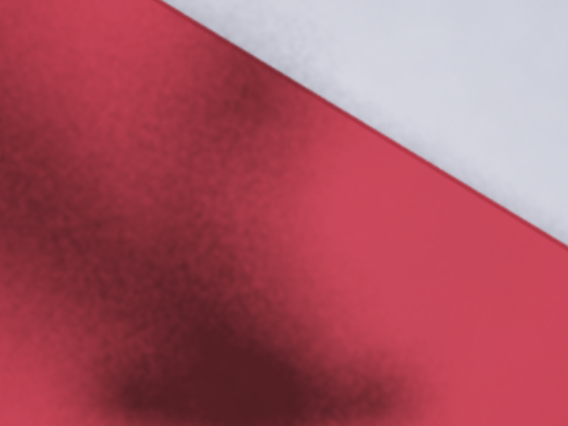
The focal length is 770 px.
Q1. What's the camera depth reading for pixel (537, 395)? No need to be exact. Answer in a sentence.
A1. Pixel (537, 395) has a depth from the camera of 284mm.

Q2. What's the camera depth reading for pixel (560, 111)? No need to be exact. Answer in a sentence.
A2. Pixel (560, 111) lies at roughly 907mm from the camera.

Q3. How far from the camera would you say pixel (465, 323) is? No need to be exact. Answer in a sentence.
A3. The photo places pixel (465, 323) at a depth of 282mm.

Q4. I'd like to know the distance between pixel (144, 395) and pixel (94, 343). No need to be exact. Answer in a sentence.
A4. Pixel (144, 395) and pixel (94, 343) are 26mm apart.

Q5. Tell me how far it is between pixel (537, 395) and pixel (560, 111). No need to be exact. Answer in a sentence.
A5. The distance separating pixel (537, 395) and pixel (560, 111) is roughly 689mm.

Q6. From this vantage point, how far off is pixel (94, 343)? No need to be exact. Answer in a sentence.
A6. Pixel (94, 343) lies at roughly 281mm from the camera.

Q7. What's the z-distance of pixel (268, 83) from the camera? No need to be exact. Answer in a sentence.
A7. The z-distance from the camera to pixel (268, 83) is 276mm.

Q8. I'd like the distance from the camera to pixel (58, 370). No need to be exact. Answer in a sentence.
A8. The range from the camera to pixel (58, 370) is 281mm.

